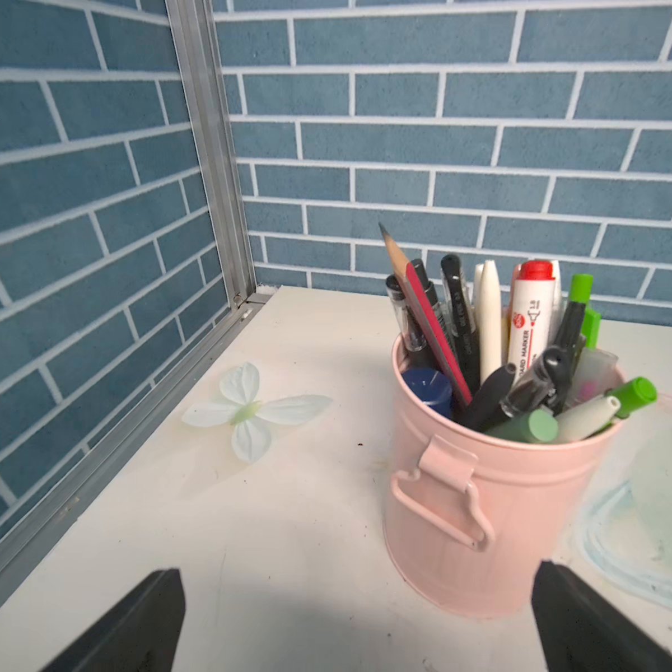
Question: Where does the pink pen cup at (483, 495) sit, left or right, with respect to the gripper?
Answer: Looks like right.

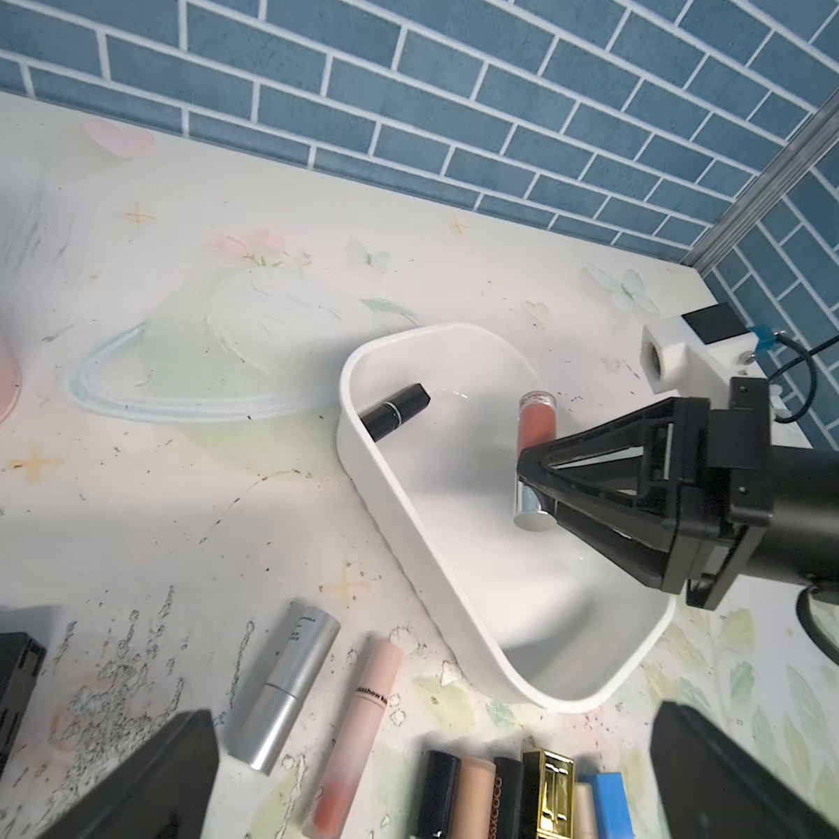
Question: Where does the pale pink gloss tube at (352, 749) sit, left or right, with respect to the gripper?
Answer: Looks like left.

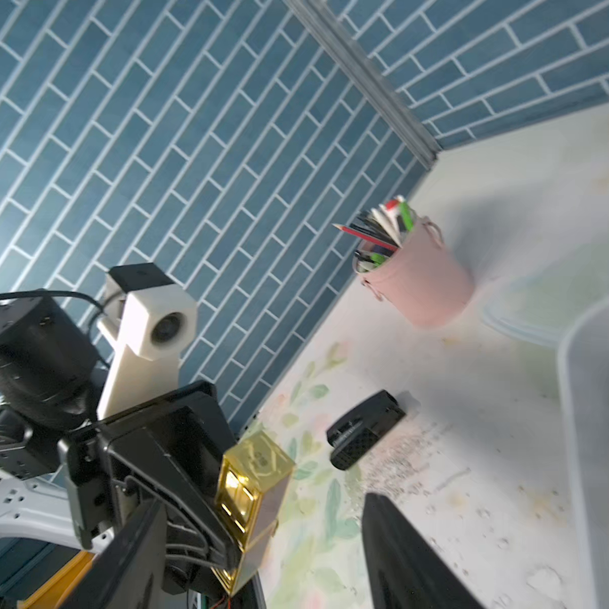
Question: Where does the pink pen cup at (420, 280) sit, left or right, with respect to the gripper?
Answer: Looks like right.

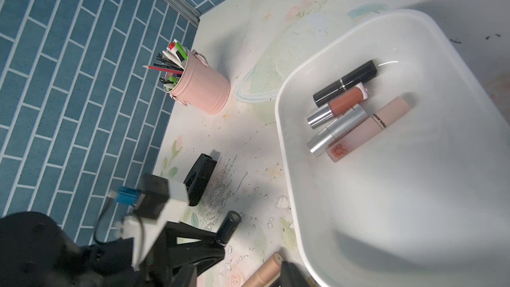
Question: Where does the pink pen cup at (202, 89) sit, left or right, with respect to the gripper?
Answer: Looks like left.

